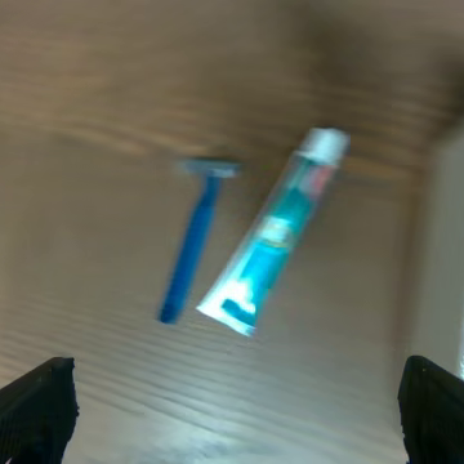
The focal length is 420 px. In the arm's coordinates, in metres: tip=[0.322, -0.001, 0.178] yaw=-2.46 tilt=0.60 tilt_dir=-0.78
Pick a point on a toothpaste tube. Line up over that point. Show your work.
Toothpaste tube: pixel (233, 300)
Spot straight below the gripper: (249, 321)
Gap right in the image: about -0.009 m
Gap up in the image: about 0.014 m
Image right, in the arm's axes = (cos(yaw), sin(yaw)) = (cos(-2.46), sin(-2.46)) = (-0.777, -0.630)
Image up, in the arm's axes = (-sin(yaw), cos(yaw)) = (0.630, -0.777)
Move = gap right * image right + gap up * image up = -0.009 * (-0.777, -0.630) + 0.014 * (0.630, -0.777) = (0.016, -0.005) m
Goal = tip + move = (0.322, -0.001) + (0.016, -0.005) = (0.338, -0.006) m
Length of the move = sqrt(0.016^2 + (-0.005)^2) = 0.017 m
Already lined up (within 0.02 m)? 0.017 < 0.02, so yes
